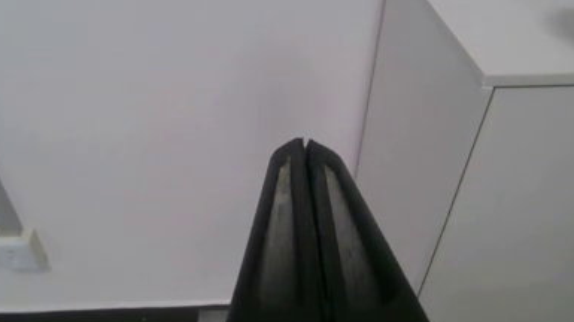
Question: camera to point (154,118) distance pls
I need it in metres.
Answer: Around 0.613 metres

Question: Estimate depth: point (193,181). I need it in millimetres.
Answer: Around 688 millimetres

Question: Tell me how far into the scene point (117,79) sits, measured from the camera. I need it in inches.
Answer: Around 22.6 inches

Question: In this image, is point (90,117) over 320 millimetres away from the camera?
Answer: Yep

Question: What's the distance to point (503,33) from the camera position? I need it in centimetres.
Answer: Around 35.4 centimetres

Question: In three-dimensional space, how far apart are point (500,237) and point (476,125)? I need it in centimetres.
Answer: Around 12.2 centimetres

